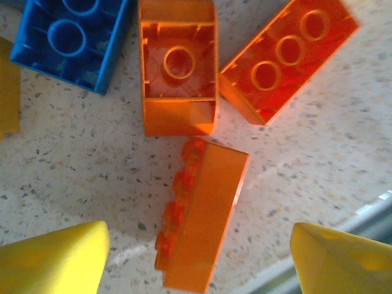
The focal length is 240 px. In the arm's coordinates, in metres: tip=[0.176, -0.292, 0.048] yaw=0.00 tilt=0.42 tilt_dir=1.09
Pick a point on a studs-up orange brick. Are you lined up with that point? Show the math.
Studs-up orange brick: at (288, 58)
Spot straight below the gripper: (196, 228)
Gap right in the image ≈ 0.045 m
Gap up in the image ≈ 0.073 m
Image right, in the arm's axes = (cos(yaw), sin(yaw)) = (cos(0.00), sin(0.00)) = (1.000, 0.000)
Image up, in the arm's axes = (-sin(yaw), cos(yaw)) = (0.000, 1.000)
Move = gap right × image right + gap up × image up = 0.045 × (1.000, 0.000) + 0.073 × (0.000, 1.000) = (0.045, 0.073) m
Goal = tip + move = (0.176, -0.292) + (0.045, 0.073) = (0.221, -0.219) m
Distance to move = √(0.045² + 0.073²) = 0.086 m
Lined up (within 0.02 m)? 0.086 ≥ 0.02, so no
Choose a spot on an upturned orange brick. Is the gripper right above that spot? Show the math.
Upturned orange brick: at (178, 80)
Spot straight below the gripper: (196, 228)
Gap right in the image ≈ -0.006 m
Gap up in the image ≈ 0.061 m
Image right, in the arm's axes = (cos(yaw), sin(yaw)) = (cos(0.00), sin(0.00)) = (1.000, 0.000)
Image up, in the arm's axes = (-sin(yaw), cos(yaw)) = (0.000, 1.000)
Move = gap right × image right + gap up × image up = -0.006 × (1.000, 0.000) + 0.061 × (0.000, 1.000) = (-0.006, 0.061) m
Goal = tip + move = (0.176, -0.292) + (-0.006, 0.061) = (0.170, -0.231) m
Distance to move = √((-0.006)² + 0.061²) = 0.061 m
Lined up (within 0.02 m)? 0.061 ≥ 0.02, so no
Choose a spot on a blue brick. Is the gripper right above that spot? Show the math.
Blue brick: at (67, 41)
Spot straight below the gripper: (196, 228)
Gap right in the image ≈ -0.052 m
Gap up in the image ≈ 0.079 m
Image right, in the arm's axes = (cos(yaw), sin(yaw)) = (cos(0.00), sin(0.00)) = (1.000, 0.000)
Image up, in the arm's axes = (-sin(yaw), cos(yaw)) = (0.000, 1.000)
Move = gap right × image right + gap up × image up = -0.052 × (1.000, 0.000) + 0.079 × (0.000, 1.000) = (-0.052, 0.079) m
Goal = tip + move = (0.176, -0.292) + (-0.052, 0.079) = (0.124, -0.213) m
Distance to move = √((-0.052)² + 0.079²) = 0.095 m
Lined up (within 0.02 m)? 0.095 ≥ 0.02, so no
